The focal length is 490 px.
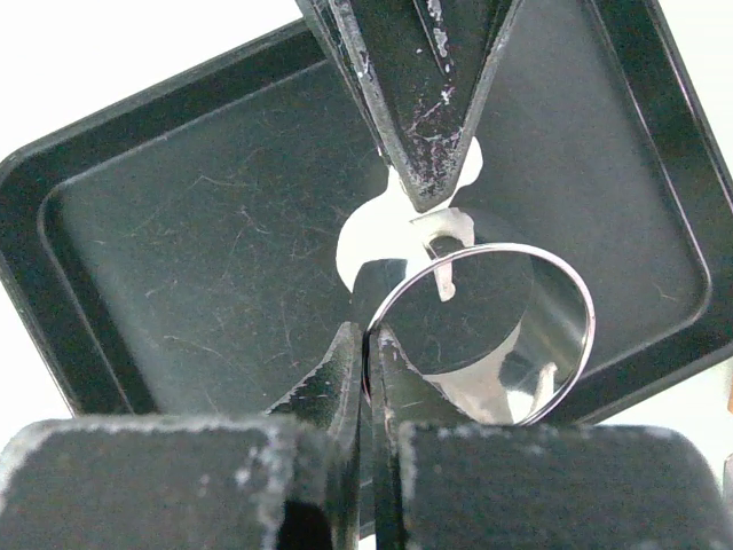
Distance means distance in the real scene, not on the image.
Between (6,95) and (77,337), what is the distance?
0.129 m

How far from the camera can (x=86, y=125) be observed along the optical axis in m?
0.230

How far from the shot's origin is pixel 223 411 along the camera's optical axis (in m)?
0.261

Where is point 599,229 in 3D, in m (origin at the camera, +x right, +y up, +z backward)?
(0.127, 0.025, -0.266)

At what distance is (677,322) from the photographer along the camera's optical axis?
27.0cm

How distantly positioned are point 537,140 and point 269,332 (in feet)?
0.577

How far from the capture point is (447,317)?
0.265 m

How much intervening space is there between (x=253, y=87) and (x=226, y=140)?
1.20 inches

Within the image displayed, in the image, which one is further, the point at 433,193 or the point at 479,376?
the point at 479,376

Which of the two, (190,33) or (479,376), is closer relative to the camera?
(479,376)

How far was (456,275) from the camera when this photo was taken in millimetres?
264

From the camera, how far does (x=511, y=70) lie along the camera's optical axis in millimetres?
261

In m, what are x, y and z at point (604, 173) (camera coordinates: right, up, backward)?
(0.129, 0.055, -0.265)

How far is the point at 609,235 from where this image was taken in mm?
267

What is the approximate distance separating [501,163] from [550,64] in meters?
0.059

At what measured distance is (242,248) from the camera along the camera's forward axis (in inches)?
10.18

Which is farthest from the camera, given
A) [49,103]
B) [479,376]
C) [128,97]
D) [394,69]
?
[49,103]
